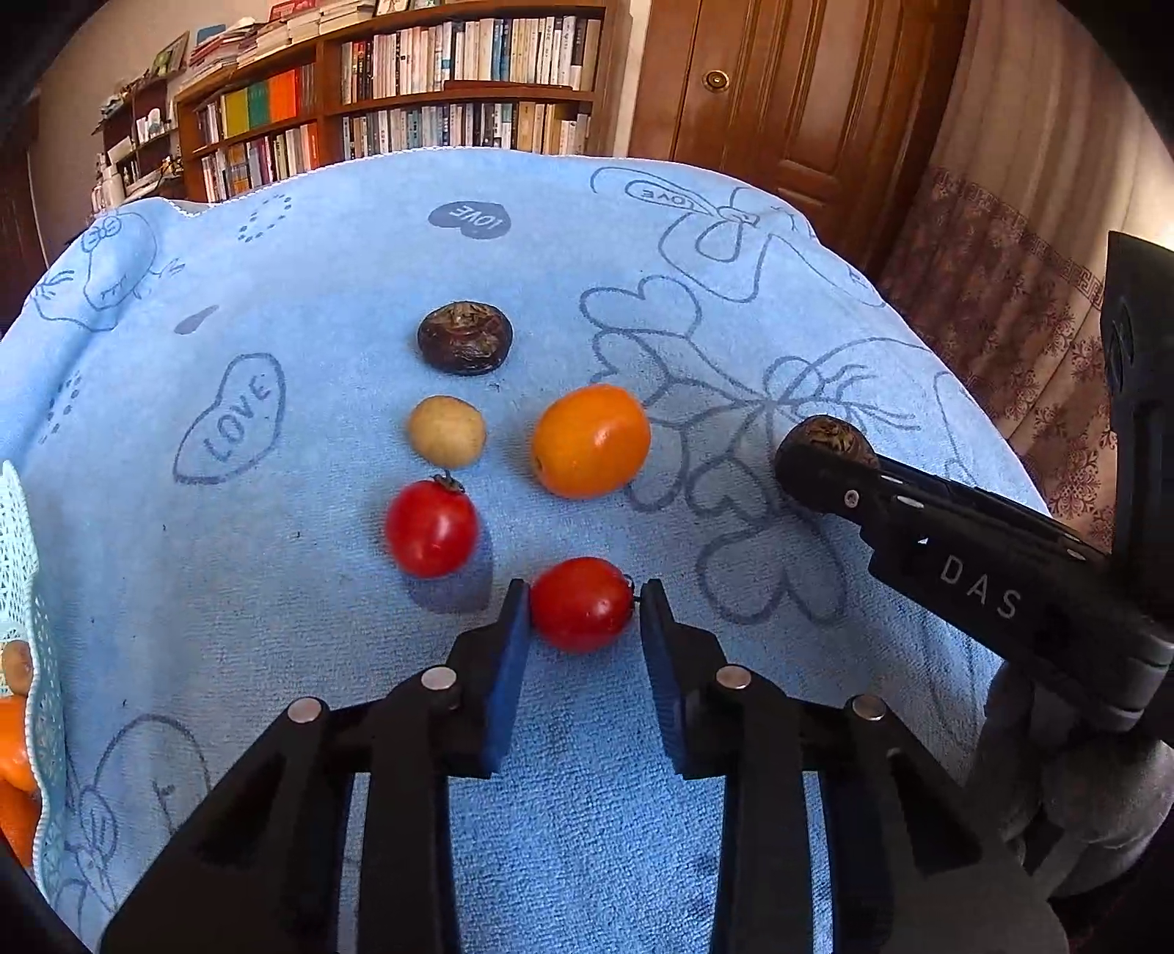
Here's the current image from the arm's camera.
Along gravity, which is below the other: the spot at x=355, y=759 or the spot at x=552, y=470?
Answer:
spot at x=552, y=470
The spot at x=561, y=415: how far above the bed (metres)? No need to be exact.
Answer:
0.03
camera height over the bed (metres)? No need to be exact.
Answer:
0.13
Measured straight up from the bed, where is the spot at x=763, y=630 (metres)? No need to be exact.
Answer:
0.00
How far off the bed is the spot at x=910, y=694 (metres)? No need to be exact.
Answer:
0.00
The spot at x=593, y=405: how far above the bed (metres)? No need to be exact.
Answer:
0.03
